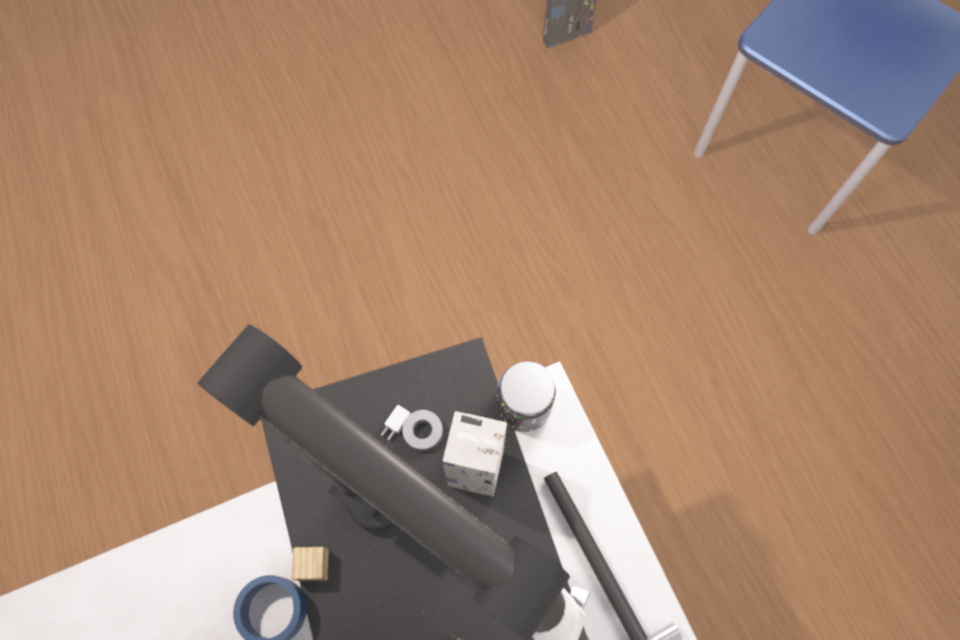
Report the depth value at the cube at pixel (310, 564). A rough figure will do.
1.2m
Report the depth value at the spot at (403, 344). A rough figure will do.
2.1m
Report the depth value at the spot at (780, 6). A rough figure will do.
1.9m
Report the depth value at the box at pixel (474, 453). A rough figure will do.
1.1m
Report the depth value at the jar at pixel (525, 396). A rough figure will do.
1.2m
